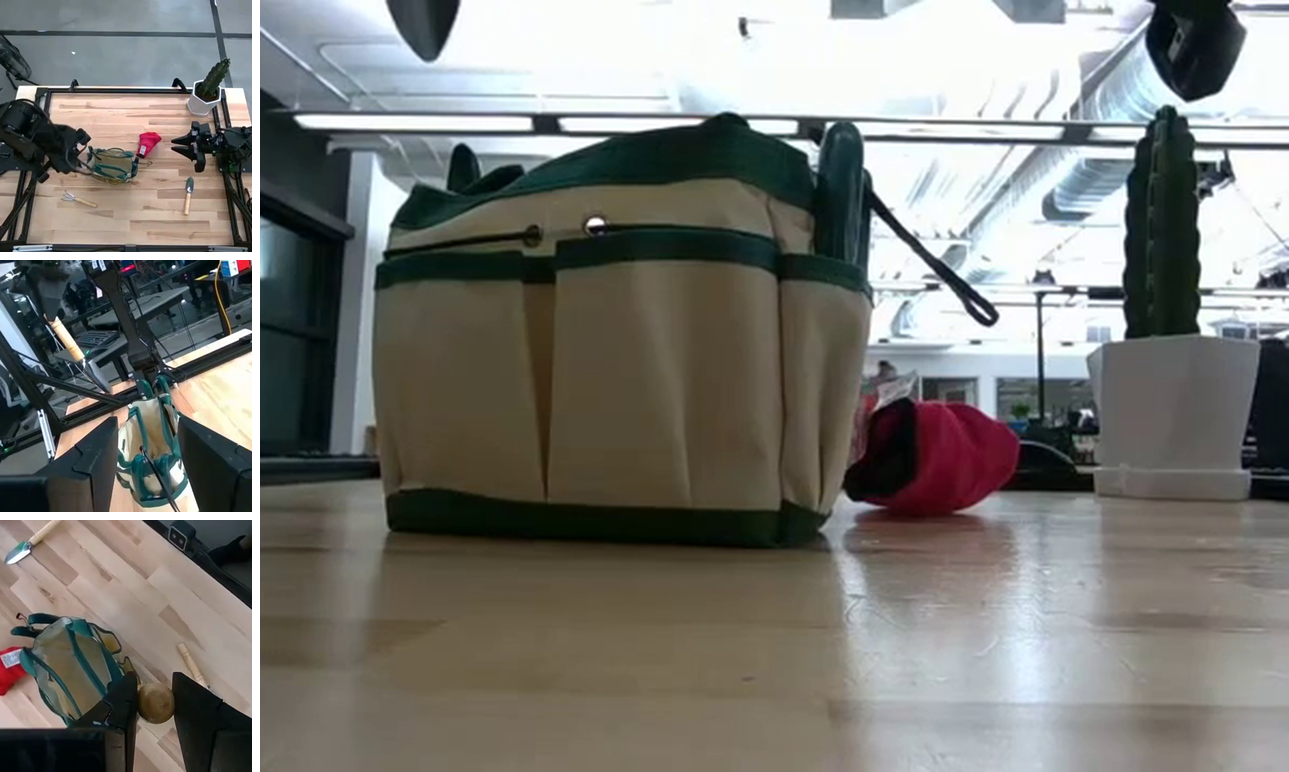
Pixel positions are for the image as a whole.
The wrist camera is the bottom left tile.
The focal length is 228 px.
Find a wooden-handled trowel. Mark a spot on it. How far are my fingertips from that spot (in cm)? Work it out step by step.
Where the fingertips would meet: pixel (155, 687), depth ≈ 11.0 cm
Wooden-handled trowel: pixel (155, 701), depth ≈ 9.0 cm
Ahead = object depth - fingertip depth = 9.0 - 11.0 = -2.0 cm
Right of the fingertips ≈ -0.2 cm
Down from the fingertips ≈ 0.2 cm
Distance = √(ahead² + right² + down²) = √((-2.0)² + (-0.2)² + 0.2²) = 2.0 cm
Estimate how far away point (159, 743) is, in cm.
43.3
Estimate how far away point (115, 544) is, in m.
0.503
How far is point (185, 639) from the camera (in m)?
0.455
